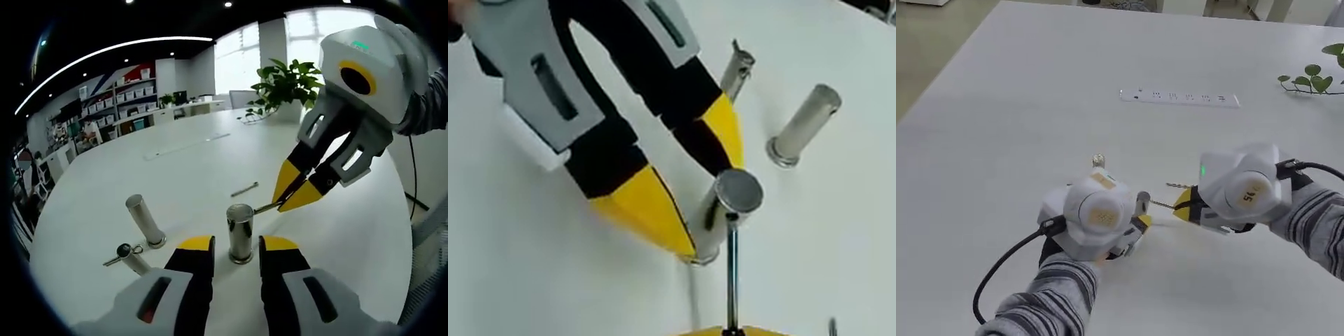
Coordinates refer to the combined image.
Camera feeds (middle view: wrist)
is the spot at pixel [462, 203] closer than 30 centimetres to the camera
Yes
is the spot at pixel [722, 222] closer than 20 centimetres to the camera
Yes
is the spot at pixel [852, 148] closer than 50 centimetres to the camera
Yes
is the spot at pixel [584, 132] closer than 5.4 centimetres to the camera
No
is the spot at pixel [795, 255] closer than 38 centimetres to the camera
Yes
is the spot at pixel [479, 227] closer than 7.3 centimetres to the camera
No
